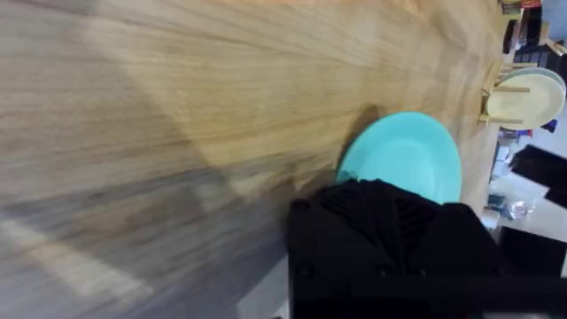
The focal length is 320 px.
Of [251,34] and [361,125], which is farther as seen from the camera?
[361,125]

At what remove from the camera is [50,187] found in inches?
3.16

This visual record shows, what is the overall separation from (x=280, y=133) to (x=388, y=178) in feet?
0.327

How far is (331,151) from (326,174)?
15 millimetres

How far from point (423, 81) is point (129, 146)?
0.287 m

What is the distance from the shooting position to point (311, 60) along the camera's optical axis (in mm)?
157

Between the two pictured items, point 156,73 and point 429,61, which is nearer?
point 156,73

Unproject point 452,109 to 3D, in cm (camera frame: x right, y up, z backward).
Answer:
(22.7, 7.1, -42.7)

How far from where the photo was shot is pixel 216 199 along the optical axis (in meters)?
0.125

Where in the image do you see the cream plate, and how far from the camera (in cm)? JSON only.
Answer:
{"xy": [523, 96], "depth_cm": 59.1}

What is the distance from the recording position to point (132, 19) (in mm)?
88

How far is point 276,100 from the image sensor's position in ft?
0.469

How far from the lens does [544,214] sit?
2209 mm

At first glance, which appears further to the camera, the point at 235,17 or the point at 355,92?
the point at 355,92

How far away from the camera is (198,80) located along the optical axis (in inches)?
4.29

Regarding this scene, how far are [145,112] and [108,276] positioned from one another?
0.050m

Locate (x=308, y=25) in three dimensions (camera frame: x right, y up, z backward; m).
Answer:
(0.013, 0.064, -0.151)

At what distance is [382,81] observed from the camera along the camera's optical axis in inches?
9.07
